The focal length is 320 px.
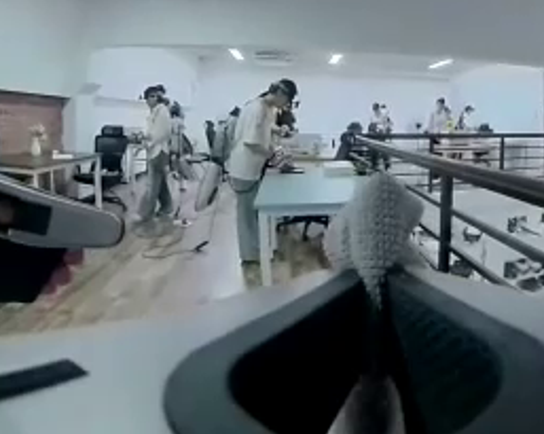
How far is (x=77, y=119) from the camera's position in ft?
13.65

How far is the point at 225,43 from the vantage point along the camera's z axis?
3.57 meters

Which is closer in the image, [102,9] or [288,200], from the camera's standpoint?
[288,200]

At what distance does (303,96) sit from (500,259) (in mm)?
3623

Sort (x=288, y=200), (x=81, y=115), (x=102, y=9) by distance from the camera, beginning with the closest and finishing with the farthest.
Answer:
1. (x=288, y=200)
2. (x=102, y=9)
3. (x=81, y=115)

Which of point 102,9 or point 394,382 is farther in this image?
point 102,9

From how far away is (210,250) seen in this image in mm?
3176

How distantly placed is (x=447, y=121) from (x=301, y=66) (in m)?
2.29

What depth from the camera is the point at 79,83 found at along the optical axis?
13.190ft

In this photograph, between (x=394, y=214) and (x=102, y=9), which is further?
(x=102, y=9)

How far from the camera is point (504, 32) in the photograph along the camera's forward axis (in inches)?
110.18

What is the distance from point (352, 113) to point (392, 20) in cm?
152.0

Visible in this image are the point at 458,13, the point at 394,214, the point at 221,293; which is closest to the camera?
the point at 394,214

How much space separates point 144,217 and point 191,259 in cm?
141.9

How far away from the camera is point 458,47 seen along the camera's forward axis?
3038mm

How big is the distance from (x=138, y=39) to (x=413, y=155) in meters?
3.82

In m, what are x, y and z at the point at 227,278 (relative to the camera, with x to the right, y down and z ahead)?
(-0.348, 0.479, 2.671)

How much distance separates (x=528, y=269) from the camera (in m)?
3.83

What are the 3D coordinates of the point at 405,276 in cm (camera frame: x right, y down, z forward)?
(3.9, 2.0, 9.5)

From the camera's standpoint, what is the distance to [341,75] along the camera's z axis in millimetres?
4134

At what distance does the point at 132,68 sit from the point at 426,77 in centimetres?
430.0

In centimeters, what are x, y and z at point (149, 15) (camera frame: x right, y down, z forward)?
(-170.5, -238.0, 359.7)

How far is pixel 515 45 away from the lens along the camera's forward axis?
111.80 inches
